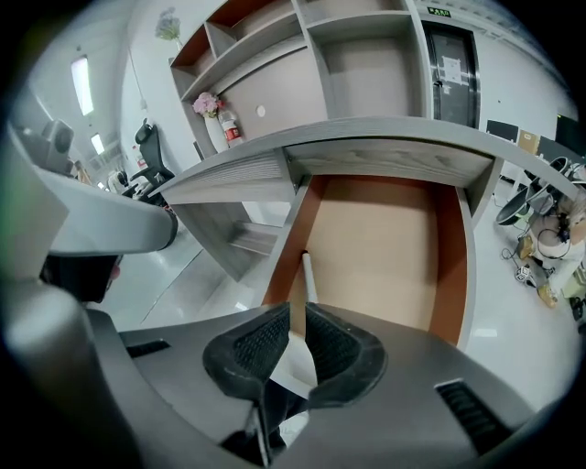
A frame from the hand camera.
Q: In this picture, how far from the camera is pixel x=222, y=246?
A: Around 0.726 metres.
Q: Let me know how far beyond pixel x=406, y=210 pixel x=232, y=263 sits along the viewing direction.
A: Pixel x=232, y=263 is 0.657 metres farther back.
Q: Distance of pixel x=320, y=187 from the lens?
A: Pixel x=320, y=187 sits about 0.192 metres away.
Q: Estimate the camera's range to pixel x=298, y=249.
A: That's 0.169 metres.
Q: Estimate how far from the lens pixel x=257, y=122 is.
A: It's 0.483 metres away.
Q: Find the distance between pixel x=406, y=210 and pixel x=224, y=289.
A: It comes to 1.062 metres.
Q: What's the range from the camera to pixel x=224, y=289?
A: I'd say 0.882 metres.
